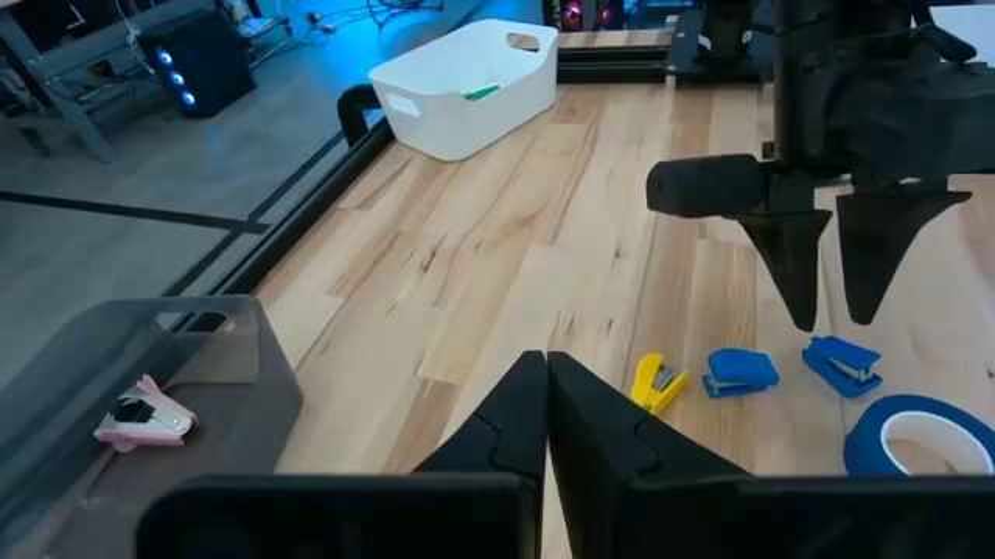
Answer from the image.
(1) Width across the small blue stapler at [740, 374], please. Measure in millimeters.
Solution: I'd put it at 27 mm.
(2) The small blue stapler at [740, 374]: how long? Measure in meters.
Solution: My estimate is 0.038 m.
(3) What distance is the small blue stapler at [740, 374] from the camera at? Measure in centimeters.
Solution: It's about 28.7 cm away.
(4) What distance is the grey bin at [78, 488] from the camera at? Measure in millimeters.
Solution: It's 313 mm away.
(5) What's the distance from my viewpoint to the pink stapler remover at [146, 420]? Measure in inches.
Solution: Looks like 12.9 in.
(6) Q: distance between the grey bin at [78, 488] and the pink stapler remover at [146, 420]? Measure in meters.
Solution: My estimate is 0.053 m.
